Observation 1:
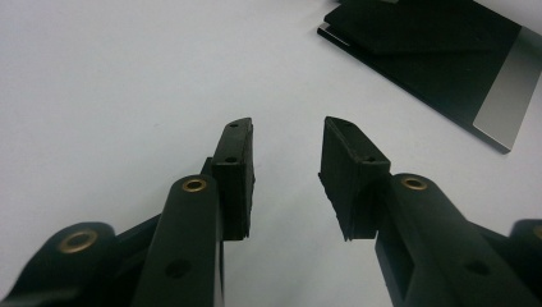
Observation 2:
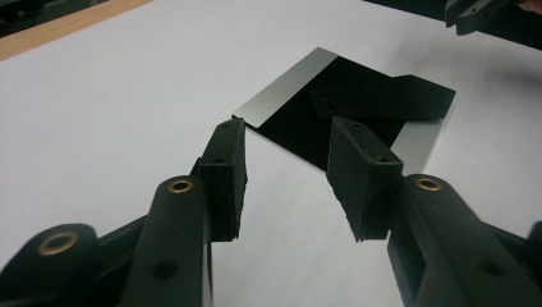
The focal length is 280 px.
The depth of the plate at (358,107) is 26.5 cm.
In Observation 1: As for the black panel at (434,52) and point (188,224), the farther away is the black panel at (434,52).
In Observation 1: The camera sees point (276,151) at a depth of 16.0 cm.
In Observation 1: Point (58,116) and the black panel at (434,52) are 26.6 cm apart.
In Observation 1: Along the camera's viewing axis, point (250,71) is 18.8 cm out.
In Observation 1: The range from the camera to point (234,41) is 20.0 cm.
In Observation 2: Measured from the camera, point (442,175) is 22.5 cm away.
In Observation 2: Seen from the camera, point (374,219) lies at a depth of 8.5 cm.
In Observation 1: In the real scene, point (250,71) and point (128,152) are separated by 9.3 cm, point to point.
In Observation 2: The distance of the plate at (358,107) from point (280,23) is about 19.2 cm.
